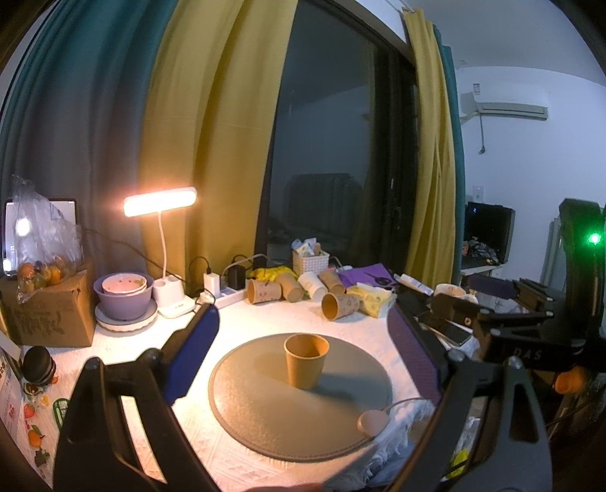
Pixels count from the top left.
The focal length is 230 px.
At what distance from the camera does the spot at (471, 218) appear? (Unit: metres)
About 1.577 metres.
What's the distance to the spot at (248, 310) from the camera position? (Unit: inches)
About 23.6 inches.
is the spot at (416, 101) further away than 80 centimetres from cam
Yes.
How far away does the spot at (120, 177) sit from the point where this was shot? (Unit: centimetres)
About 41.4 centimetres.
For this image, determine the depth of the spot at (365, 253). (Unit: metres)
About 1.413 metres.
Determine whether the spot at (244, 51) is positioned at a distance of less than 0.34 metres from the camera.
No.
